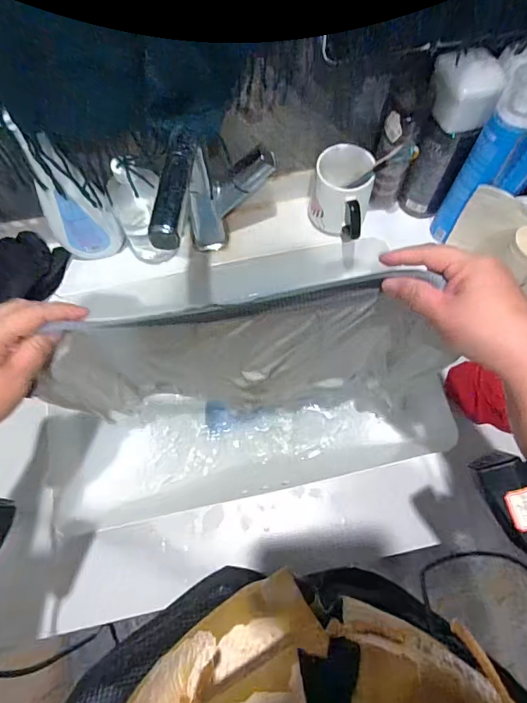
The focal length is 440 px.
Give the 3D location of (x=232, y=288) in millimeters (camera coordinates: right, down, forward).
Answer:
(-50, -101, 703)

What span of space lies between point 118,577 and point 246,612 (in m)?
0.27

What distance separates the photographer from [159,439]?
0.66 m

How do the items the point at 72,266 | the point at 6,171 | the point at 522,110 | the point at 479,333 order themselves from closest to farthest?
the point at 479,333
the point at 522,110
the point at 6,171
the point at 72,266

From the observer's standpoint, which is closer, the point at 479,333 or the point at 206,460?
the point at 479,333

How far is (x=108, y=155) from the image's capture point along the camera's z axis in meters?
0.51

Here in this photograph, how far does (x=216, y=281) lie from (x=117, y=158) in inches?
9.27

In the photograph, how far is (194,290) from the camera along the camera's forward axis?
69.5 cm

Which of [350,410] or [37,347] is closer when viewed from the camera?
[37,347]

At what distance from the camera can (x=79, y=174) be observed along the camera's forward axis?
506 mm

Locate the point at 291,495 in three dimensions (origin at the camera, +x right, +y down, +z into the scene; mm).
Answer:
(36, 184, 557)

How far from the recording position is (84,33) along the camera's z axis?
42.3 centimetres

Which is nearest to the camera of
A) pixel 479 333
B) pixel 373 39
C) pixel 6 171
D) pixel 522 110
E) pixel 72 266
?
pixel 479 333

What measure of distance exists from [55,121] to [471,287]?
0.44m

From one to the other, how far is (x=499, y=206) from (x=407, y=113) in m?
0.17

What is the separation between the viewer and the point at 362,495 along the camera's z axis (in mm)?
556

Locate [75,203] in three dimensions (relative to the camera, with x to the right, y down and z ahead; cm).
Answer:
(-24.2, -19.1, 56.0)

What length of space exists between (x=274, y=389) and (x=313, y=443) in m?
0.14

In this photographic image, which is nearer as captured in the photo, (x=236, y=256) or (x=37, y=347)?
(x=37, y=347)

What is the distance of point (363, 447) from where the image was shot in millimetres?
632

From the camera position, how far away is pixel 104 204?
1.815 feet

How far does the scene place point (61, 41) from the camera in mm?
420

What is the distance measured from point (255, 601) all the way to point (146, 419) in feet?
1.29
